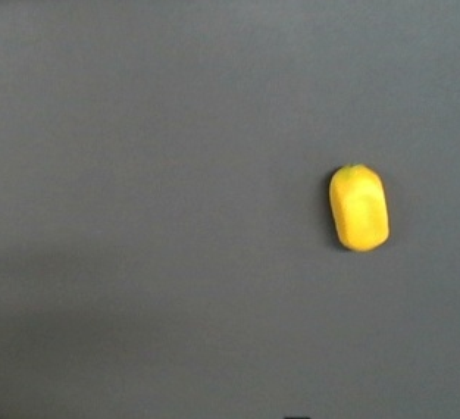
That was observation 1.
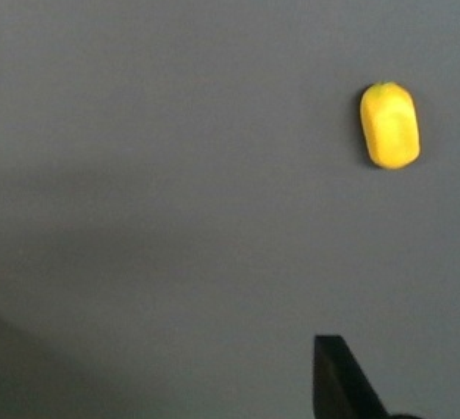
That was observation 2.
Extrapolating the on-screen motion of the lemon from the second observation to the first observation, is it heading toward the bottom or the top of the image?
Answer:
The bottom.
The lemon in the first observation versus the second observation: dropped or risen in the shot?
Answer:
Dropped.
